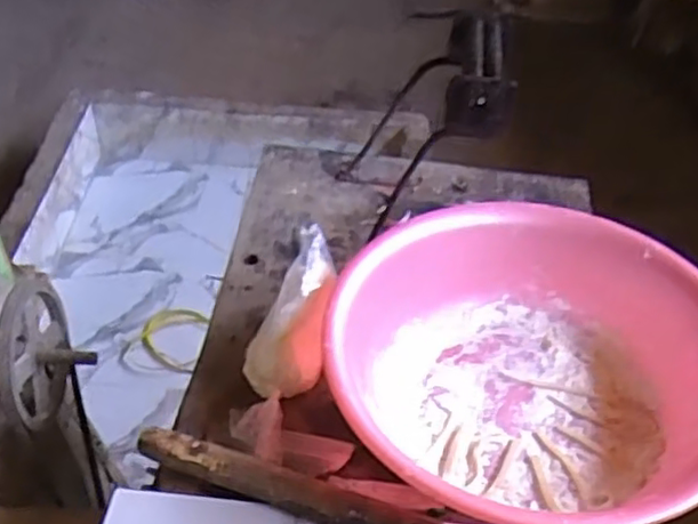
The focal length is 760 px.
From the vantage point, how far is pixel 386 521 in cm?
65.2

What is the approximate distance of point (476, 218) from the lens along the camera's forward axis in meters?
0.90

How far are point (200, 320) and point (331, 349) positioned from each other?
1.43 metres

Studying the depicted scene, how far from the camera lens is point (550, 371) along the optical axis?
0.85 meters

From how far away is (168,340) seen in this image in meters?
2.02

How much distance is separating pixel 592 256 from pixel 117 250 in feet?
5.56

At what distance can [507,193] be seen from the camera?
1165 mm

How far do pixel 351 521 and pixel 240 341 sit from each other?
0.28 m

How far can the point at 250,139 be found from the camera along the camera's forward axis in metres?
2.63

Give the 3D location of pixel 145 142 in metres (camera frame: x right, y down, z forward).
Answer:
(-0.668, -0.375, 2.632)

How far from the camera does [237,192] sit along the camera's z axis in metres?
2.60

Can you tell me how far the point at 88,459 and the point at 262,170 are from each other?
22.28 inches

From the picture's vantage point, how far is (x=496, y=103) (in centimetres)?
84.4

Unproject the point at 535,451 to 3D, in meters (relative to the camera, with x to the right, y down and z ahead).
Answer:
(0.195, 0.198, 0.765)

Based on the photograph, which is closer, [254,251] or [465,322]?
[465,322]

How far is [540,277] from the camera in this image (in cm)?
91.4

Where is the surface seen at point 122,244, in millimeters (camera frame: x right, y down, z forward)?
(-670, -37, 2313)

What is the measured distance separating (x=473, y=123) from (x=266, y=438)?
1.349ft

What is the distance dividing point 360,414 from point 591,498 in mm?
254
